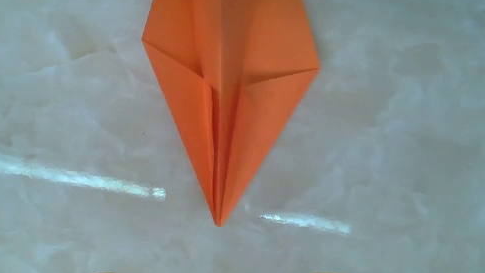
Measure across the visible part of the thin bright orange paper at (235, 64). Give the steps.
Real span ~ 11.2 cm
Endpoints: (160, 86), (314, 43)
Span in pixels = sqrt((314 - 160)**2 + (86 - 43)**2) = 160 px
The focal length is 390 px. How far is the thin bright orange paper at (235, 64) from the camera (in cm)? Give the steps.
Distance = focal length * real span / span in pixels = 390 * 11.2 / 160 = 27.3 cm
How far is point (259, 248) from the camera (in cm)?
27.3
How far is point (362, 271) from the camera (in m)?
0.276
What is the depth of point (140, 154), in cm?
27.1
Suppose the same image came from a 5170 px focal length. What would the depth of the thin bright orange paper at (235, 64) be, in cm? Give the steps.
Distance = focal length * real span / span in pixels = 5170 * 11.2 / 160 = 361.9 cm
